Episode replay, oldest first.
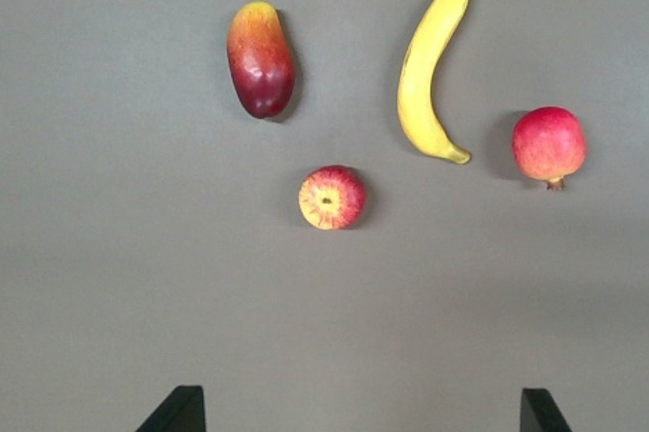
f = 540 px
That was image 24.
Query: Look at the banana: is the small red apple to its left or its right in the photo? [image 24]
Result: left
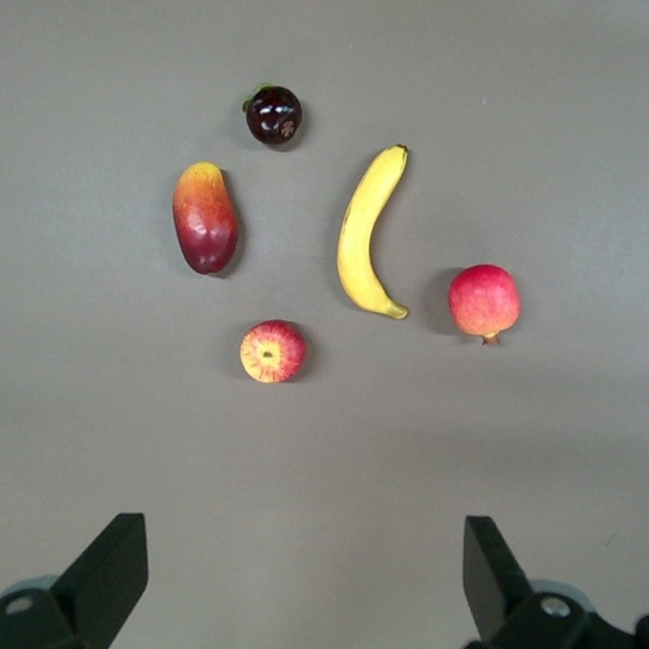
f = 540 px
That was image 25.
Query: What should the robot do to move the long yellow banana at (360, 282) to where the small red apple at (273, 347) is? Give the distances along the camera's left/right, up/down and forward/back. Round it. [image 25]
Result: left: 9 cm, then down: 7 cm, then back: 2 cm
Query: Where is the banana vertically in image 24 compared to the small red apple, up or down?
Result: up
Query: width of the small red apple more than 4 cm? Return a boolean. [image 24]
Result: true
